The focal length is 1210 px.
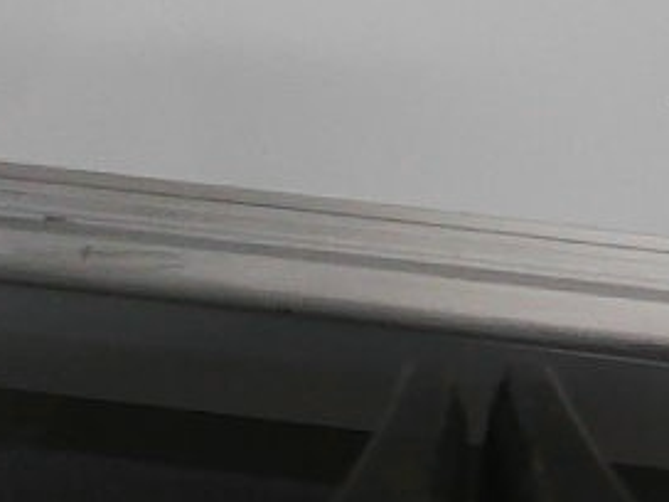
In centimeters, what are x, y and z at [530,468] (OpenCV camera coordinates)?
(1.5, 1.6, 9.3)

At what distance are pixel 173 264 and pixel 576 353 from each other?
0.066 m

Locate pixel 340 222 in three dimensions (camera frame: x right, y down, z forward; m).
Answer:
(0.001, -0.005, 0.206)

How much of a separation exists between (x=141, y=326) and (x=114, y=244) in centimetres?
1.4

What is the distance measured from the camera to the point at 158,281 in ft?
0.652

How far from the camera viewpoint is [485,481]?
107 millimetres

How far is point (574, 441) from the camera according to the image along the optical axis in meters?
0.097

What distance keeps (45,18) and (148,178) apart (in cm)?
3.3

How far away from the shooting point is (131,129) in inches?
8.39

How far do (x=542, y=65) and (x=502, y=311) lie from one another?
0.043 m

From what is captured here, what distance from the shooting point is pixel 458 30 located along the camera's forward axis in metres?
0.204

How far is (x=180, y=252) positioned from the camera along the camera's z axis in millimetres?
202

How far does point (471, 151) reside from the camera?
0.669ft

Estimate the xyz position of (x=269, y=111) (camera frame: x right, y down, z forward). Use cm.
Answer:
(-1.1, -2.4, 20.9)

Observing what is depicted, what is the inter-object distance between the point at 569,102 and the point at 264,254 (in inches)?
2.23

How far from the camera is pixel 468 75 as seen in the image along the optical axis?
0.669 ft

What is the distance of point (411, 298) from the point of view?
19.4cm

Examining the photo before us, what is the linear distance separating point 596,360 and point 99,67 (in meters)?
0.098
